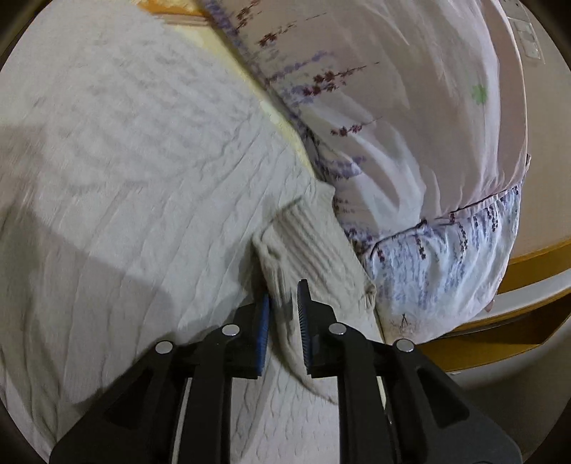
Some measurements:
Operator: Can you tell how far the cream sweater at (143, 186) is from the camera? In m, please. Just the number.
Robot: 0.076
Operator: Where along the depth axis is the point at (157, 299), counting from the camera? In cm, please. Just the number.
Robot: 7.7
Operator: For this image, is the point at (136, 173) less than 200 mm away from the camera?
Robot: Yes.
